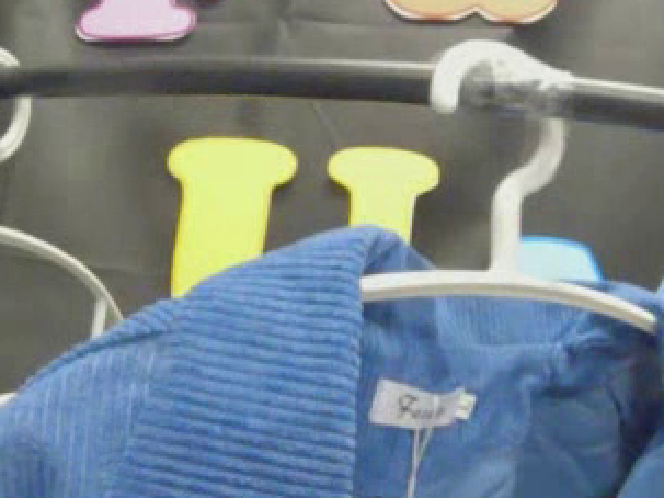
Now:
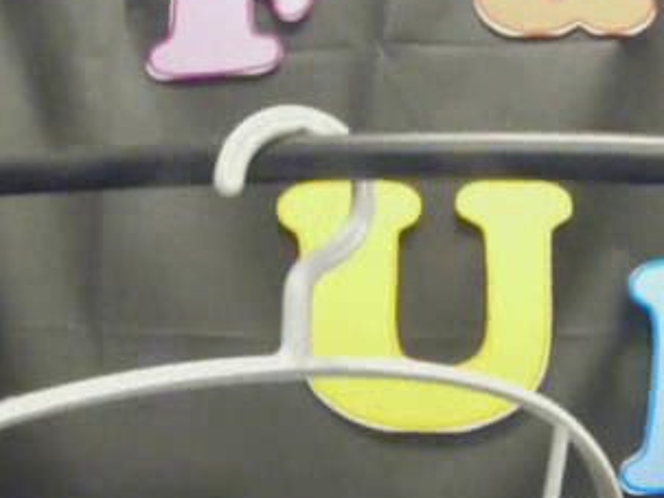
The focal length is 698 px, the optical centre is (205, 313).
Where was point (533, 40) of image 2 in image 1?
[430, 23]
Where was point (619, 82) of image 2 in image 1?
hidden
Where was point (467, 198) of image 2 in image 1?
[339, 162]
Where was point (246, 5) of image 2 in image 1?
out of view
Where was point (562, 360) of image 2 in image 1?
hidden
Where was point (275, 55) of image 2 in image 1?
[188, 25]
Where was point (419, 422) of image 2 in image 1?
hidden
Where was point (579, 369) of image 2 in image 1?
hidden
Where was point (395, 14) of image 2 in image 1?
out of view
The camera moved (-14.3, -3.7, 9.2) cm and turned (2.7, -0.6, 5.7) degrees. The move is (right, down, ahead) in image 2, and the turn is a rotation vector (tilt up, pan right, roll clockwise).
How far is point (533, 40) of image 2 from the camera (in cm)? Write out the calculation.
Match in image 1: (430, 23)
Lens distortion: too large to triangulate
Estimated depth: about 72.6 cm
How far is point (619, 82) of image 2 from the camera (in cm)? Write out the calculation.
Match in image 1: hidden, so can't triangulate
Estimated depth: about 68.3 cm
